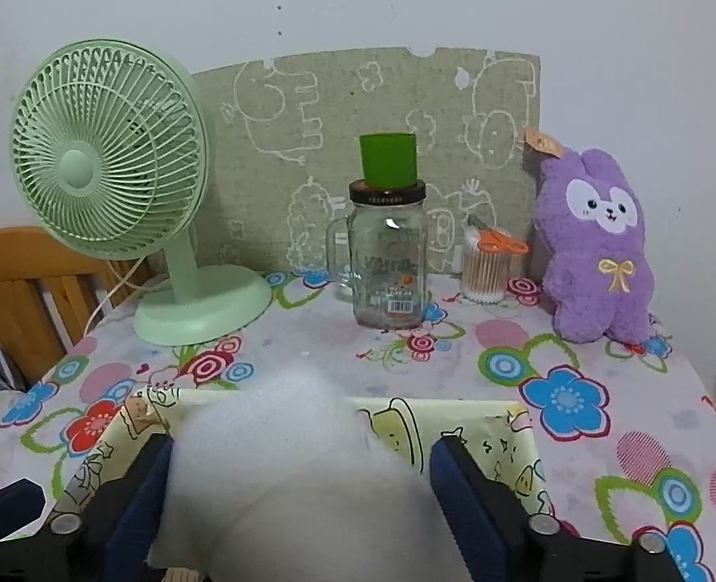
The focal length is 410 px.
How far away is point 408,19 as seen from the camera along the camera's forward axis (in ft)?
1.290

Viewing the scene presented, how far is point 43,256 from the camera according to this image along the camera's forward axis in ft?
1.825

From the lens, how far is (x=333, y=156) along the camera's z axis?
0.482 meters

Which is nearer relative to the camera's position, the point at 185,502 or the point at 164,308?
the point at 185,502

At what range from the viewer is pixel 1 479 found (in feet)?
0.717

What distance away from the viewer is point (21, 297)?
615 mm

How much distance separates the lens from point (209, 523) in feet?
0.257

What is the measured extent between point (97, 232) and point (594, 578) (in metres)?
0.393

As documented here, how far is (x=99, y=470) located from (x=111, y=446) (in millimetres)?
14

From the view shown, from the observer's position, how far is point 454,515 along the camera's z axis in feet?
0.282

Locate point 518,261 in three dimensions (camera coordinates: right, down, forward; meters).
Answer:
(0.209, -0.041, 0.502)

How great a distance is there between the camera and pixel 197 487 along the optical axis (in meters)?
0.083

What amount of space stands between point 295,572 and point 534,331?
14.82 inches

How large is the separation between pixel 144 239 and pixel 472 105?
38.2 cm

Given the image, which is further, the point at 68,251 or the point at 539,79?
the point at 68,251

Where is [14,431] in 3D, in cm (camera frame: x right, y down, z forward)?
(-32.8, 12.9, 27.2)

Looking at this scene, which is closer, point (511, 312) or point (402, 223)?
point (402, 223)
